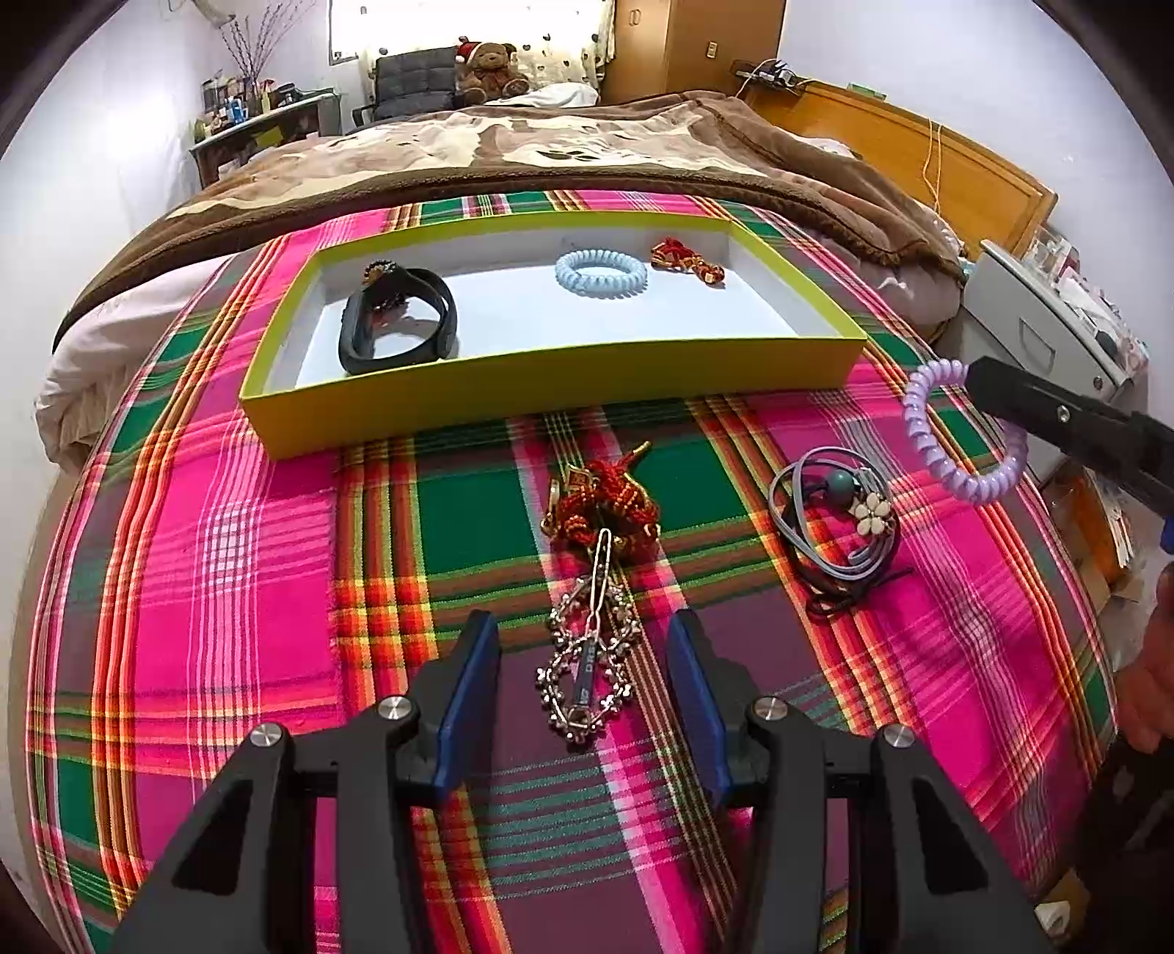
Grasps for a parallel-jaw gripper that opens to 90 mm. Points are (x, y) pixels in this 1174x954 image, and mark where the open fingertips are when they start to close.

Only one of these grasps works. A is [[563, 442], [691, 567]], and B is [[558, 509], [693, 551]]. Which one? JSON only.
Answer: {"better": "A", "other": "slips"}

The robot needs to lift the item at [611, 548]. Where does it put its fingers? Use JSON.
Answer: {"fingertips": [[570, 440], [647, 595]]}

